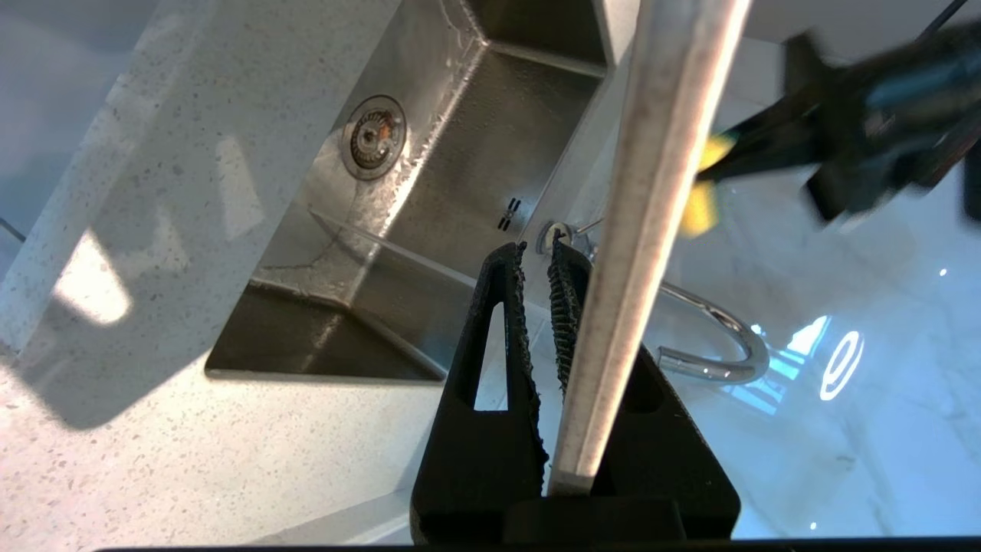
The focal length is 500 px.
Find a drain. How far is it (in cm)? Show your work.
Position in the image: (372, 140)
Opposite edges: (354, 176), (392, 99)
Span in the image = sqrt((392 - 354)^2 + (176 - 99)^2) = 86 px
Physical span: about 11.2 cm
Distance from the camera = focal length * physical span / span in the image = 500 * 11.2 / 86 = 65.1 cm
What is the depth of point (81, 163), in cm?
20.7
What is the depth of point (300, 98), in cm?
27.2
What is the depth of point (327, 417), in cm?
43.9
